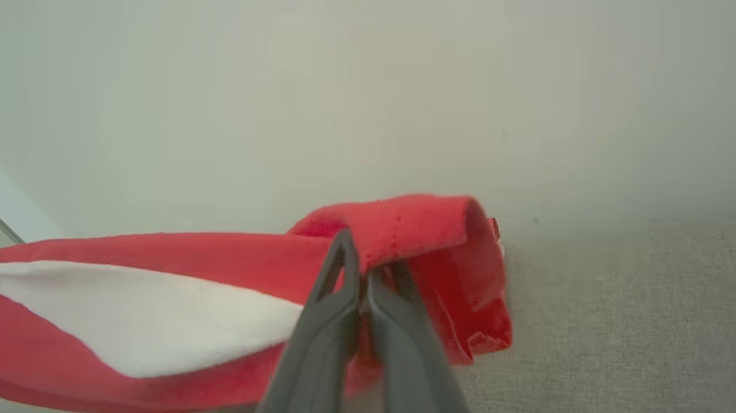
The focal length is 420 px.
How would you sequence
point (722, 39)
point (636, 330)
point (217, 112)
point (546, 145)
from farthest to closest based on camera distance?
1. point (217, 112)
2. point (546, 145)
3. point (722, 39)
4. point (636, 330)

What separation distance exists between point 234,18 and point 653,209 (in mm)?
446

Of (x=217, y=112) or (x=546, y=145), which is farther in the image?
(x=217, y=112)

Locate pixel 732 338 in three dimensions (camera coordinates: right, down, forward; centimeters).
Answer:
(16.6, 6.0, 18.0)

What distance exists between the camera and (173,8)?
16.78 inches

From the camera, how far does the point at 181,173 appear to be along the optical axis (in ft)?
2.03

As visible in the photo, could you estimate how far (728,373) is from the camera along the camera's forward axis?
6.69 inches

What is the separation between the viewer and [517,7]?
309mm

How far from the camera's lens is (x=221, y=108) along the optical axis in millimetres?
494

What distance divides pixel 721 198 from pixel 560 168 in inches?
5.39

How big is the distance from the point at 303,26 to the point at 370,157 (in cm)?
15.3

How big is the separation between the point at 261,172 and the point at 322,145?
0.12 metres

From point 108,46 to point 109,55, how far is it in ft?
0.04

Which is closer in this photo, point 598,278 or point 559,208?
point 598,278

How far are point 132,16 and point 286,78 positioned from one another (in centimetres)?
19.5

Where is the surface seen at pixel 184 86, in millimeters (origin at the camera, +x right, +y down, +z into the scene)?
(-220, -144, 494)

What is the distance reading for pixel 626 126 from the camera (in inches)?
13.38

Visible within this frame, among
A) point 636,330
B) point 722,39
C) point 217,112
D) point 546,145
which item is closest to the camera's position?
point 636,330

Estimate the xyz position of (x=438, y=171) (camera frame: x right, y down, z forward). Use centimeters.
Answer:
(7.6, -3.8, 44.3)

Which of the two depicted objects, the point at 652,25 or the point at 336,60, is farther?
the point at 336,60

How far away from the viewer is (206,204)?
0.65 m

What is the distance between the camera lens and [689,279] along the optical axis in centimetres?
21.2

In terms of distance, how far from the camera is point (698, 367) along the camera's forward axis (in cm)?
17.7
